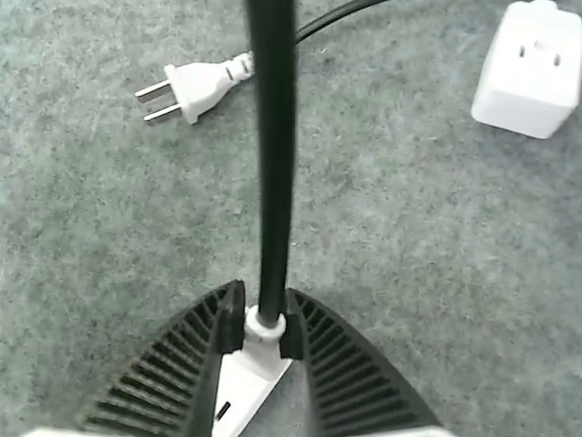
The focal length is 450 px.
Operator: what depth is point (306,128) at
Give it in centimetres. A rough figure will do. Leave out the unit.
Robot: 19
Operator: what depth is the white outlet socket seen at (530,66) at
Give it in centimetres. A rough figure will do. Leave out the unit.
Robot: 16
Operator: what depth is the grey carpet seen at (83,217) at
Give it in centimetres. A rough figure will do. Leave out the unit.
Robot: 19
